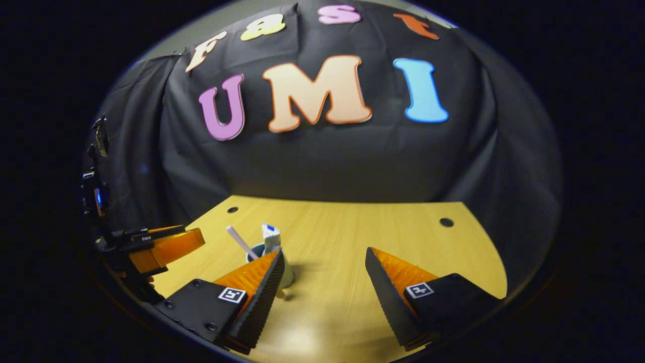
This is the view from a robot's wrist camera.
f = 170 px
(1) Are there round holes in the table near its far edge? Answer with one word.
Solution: Yes
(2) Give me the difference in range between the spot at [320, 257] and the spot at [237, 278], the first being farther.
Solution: 0.305 m
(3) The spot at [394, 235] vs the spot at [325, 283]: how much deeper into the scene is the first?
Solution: 0.129 m
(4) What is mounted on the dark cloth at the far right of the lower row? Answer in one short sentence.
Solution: It is a cut-out letter I.
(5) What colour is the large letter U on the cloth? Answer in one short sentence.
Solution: The letter U is purple.
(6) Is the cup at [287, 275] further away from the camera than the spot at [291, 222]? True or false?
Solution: False
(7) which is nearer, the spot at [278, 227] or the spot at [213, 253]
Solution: The spot at [213, 253]
